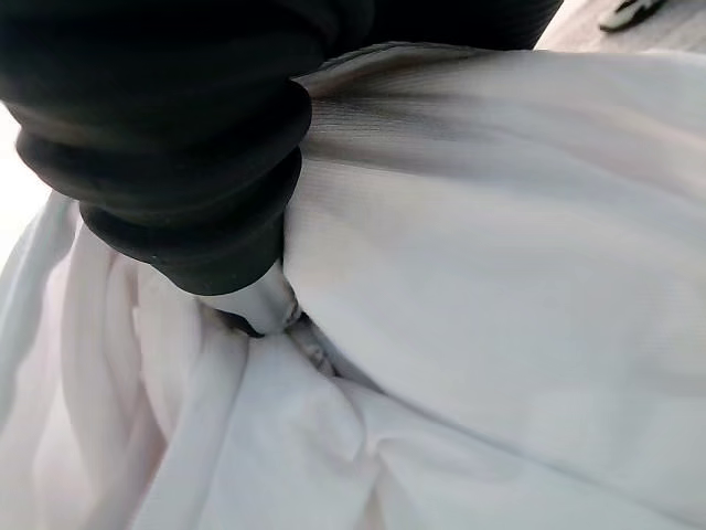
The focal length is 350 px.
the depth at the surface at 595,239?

roughly 7.5 centimeters

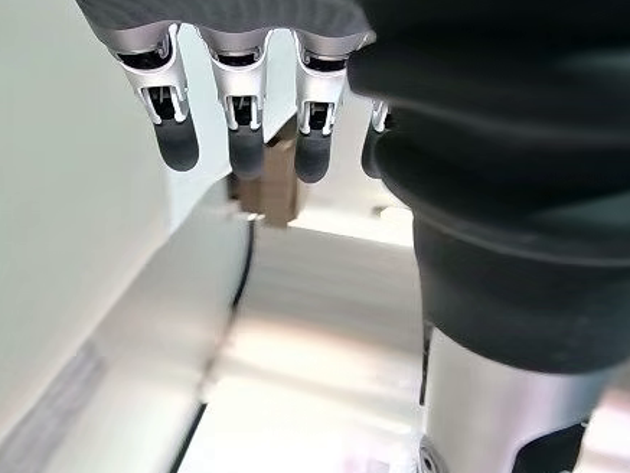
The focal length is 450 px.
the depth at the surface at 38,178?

roughly 41.3 centimeters

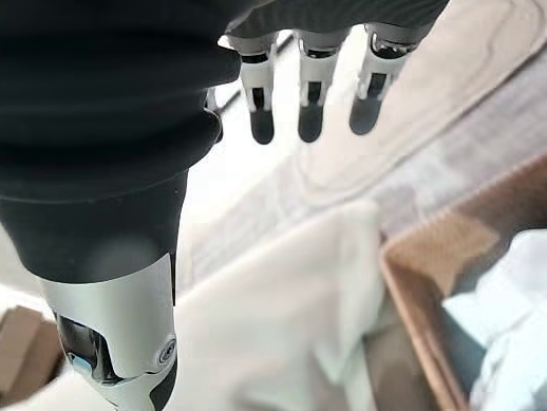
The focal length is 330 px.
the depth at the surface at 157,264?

roughly 6.8 centimeters

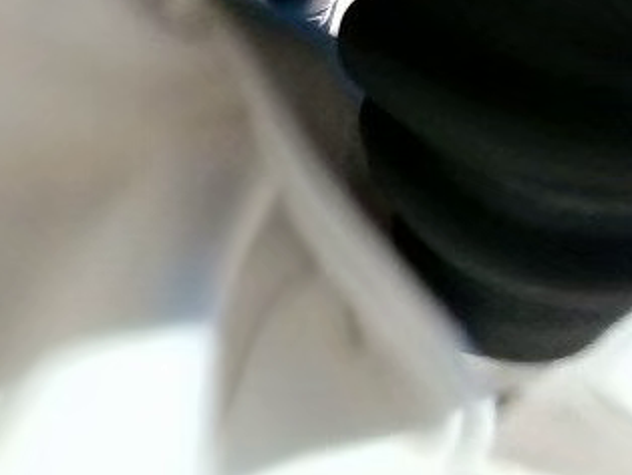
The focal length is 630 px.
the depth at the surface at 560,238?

roughly 6.5 centimeters

